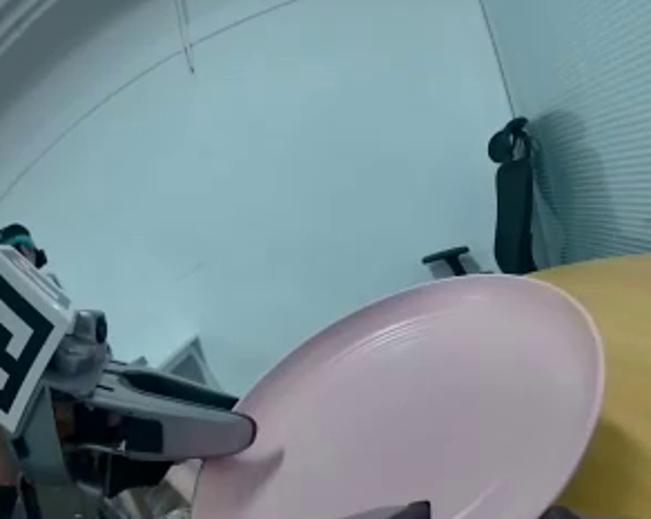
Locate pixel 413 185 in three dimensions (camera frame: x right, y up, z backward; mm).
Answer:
(433, 393, -1769)

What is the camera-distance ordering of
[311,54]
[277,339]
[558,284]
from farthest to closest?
[277,339], [311,54], [558,284]

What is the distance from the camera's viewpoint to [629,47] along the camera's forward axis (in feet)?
1.970

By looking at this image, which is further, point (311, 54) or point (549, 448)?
point (311, 54)

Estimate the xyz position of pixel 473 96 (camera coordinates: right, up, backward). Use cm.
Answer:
(66.3, 85.2, -157.8)

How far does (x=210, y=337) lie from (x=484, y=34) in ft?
7.048

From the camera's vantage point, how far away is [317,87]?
1802 millimetres

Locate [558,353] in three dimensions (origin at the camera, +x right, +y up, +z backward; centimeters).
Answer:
(10.4, -4.1, -12.6)

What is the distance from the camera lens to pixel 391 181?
1.790 meters

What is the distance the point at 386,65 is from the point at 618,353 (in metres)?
1.803

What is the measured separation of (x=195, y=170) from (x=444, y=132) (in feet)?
4.321

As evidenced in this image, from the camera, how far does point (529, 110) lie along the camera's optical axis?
1.262 m

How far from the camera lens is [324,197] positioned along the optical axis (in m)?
1.873

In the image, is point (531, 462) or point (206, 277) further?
point (206, 277)

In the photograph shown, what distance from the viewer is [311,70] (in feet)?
5.900

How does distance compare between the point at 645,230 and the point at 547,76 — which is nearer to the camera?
the point at 645,230

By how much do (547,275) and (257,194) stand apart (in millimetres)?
1582

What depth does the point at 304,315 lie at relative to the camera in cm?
199.3

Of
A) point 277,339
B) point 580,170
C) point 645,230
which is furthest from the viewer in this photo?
point 277,339

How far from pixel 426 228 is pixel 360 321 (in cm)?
162.2

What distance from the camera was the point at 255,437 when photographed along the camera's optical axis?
0.199m

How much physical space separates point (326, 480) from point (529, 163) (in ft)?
4.205

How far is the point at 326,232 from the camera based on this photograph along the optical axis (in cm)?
189.8
